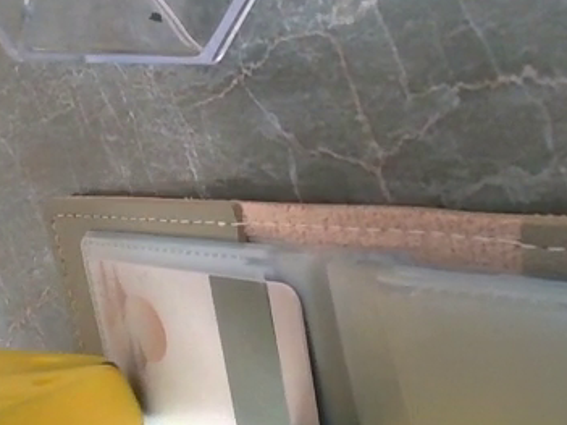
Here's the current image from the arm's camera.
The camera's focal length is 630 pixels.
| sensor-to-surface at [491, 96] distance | 7 centimeters. |
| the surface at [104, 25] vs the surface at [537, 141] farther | The surface at [104, 25]. |
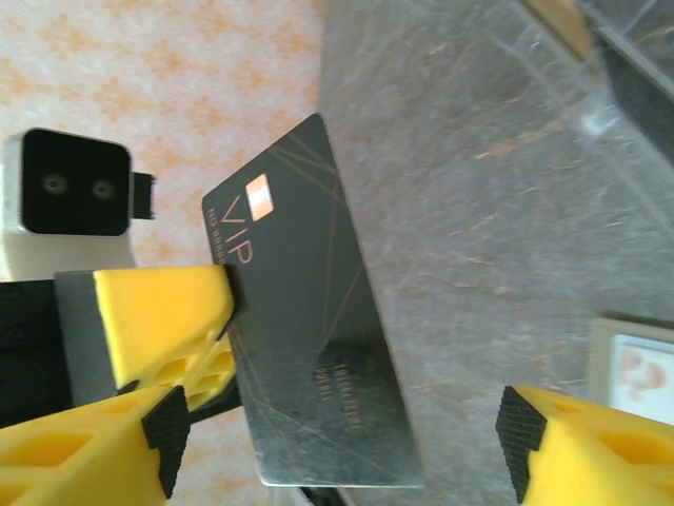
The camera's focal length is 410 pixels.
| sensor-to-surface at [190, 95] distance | 62 centimeters. |
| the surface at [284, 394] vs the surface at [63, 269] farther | The surface at [63, 269]. |
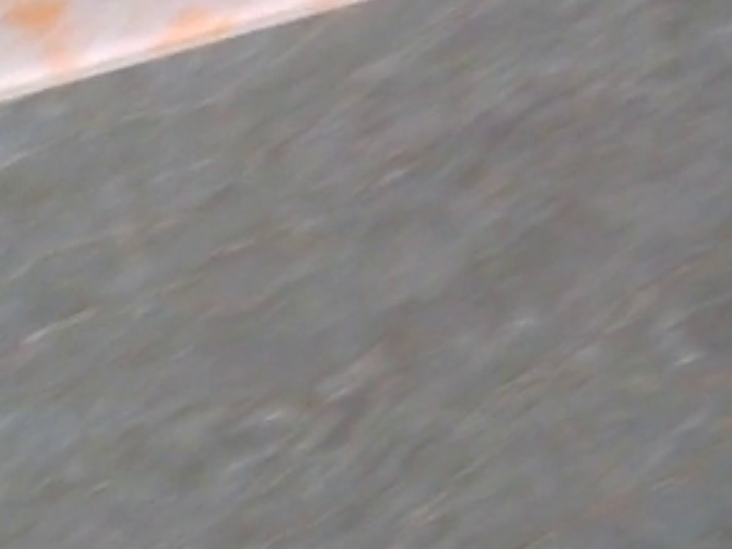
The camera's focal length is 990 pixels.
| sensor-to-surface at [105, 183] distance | 47 centimeters. |
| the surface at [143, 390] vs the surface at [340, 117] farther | The surface at [340, 117]. |
